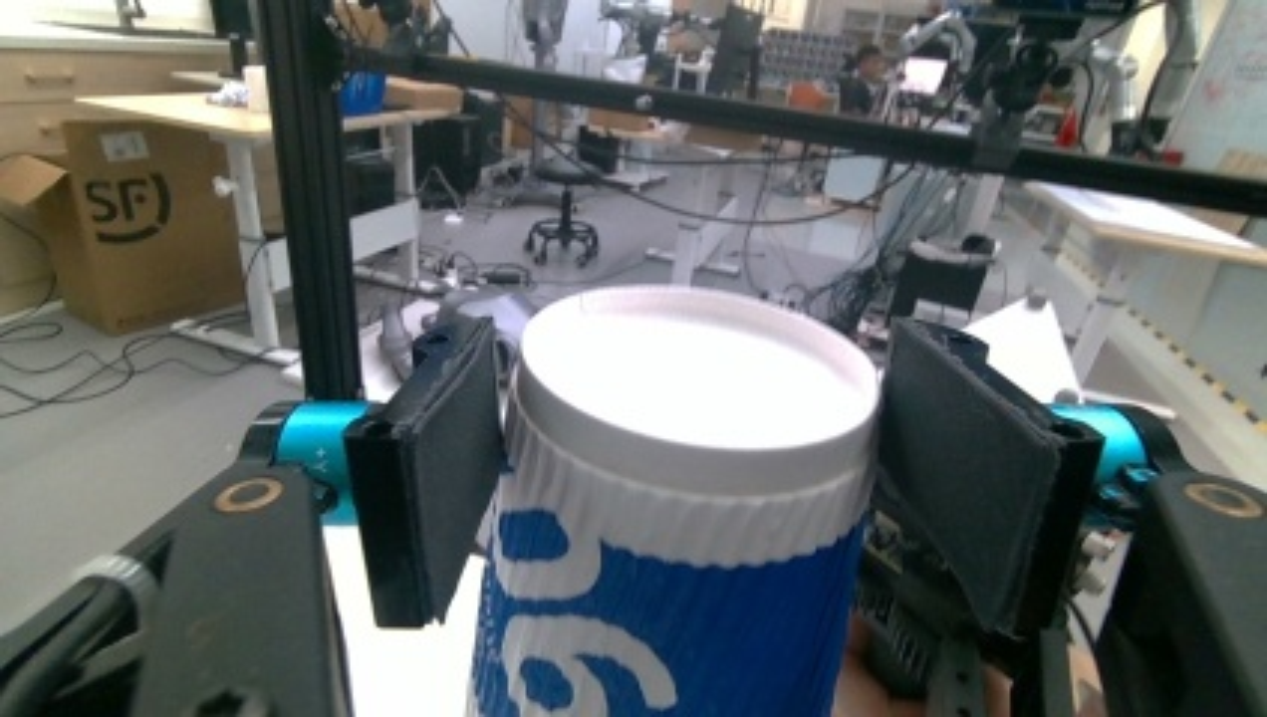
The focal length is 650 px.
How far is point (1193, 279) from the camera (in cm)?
355.1
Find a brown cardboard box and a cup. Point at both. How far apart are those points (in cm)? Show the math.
Brown cardboard box: at (138, 231), depth ≈ 203.3 cm
Cup: at (673, 545), depth ≈ 8.2 cm
Gap in the image plane ≈ 162.6 cm
Depth gap = 203.3 - 8.2 = 195.1 cm
Total distance = √(gap in the image plane² + depth gap²) = √(162.6² + 195.1²) = 254.0 cm
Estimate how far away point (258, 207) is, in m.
1.869
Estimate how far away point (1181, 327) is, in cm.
328.3
